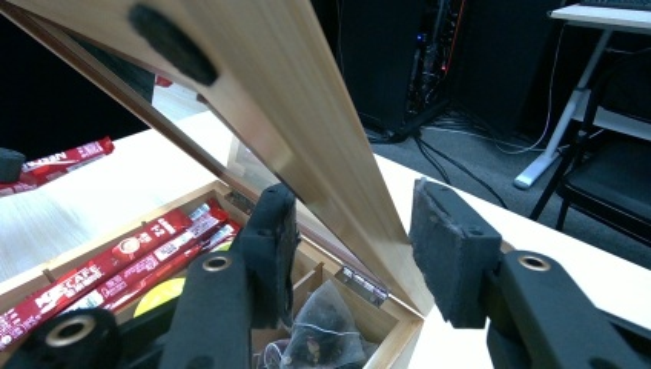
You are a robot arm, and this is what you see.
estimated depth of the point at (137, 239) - 26 centimeters
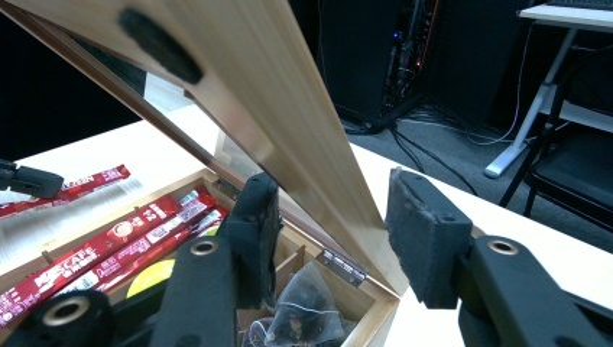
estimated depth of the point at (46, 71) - 85 centimeters
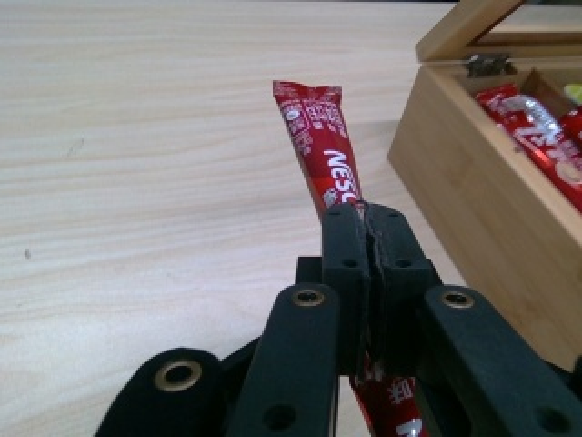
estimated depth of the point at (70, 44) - 34 centimeters
